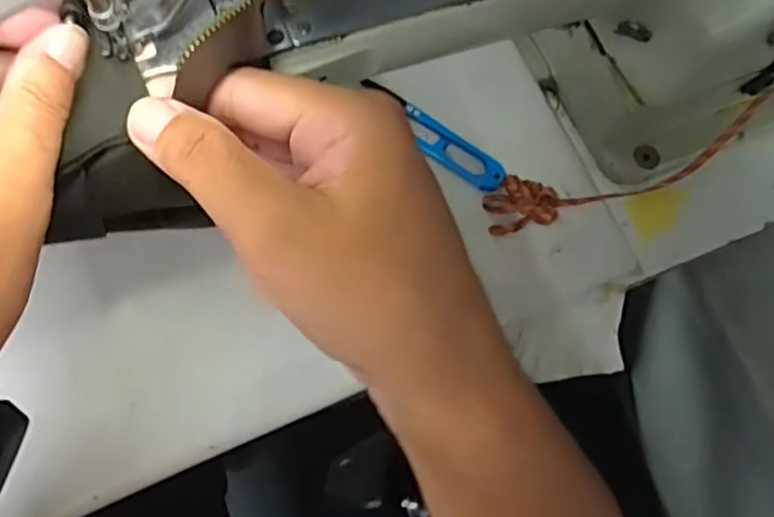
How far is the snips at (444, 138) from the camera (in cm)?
37.1
